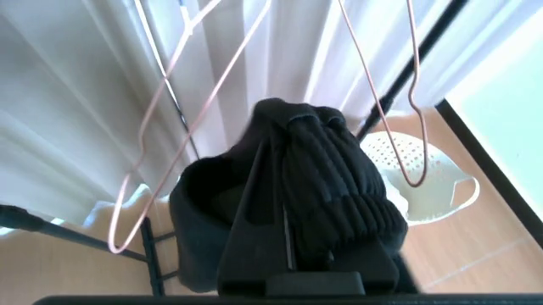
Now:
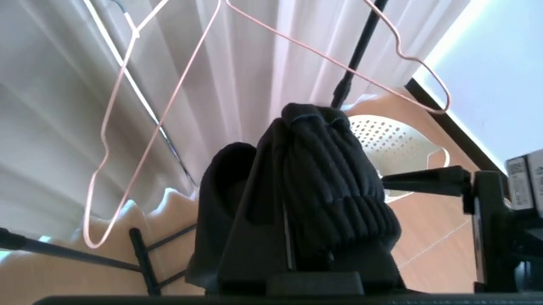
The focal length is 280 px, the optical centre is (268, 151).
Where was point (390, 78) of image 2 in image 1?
[423, 97]
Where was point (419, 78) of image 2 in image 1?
[452, 100]
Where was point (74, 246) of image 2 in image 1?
[87, 232]
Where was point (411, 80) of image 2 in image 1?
[444, 101]
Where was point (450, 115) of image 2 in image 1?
[481, 144]
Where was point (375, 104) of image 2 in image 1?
[402, 121]
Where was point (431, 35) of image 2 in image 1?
[472, 59]
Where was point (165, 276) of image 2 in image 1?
[169, 269]
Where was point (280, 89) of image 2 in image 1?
[310, 98]
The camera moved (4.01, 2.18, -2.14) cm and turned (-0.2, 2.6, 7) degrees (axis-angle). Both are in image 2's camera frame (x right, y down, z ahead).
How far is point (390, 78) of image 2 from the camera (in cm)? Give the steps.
In image 1: (423, 97)
Lens distortion: small
Without the rotation = (423, 97) rotated by (0.2, -2.6, -7) degrees = (399, 80)
Disparity in x = 399 - 390 = 9 px, too small to triangulate
Depth ≈ 155.7 cm
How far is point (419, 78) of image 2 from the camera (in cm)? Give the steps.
In image 1: (452, 100)
Lens distortion: small
Without the rotation = (452, 100) rotated by (0.2, -2.6, -7) degrees = (427, 80)
Disparity in x = 427 - 419 = 8 px, too small to triangulate
Depth ≈ 162.8 cm
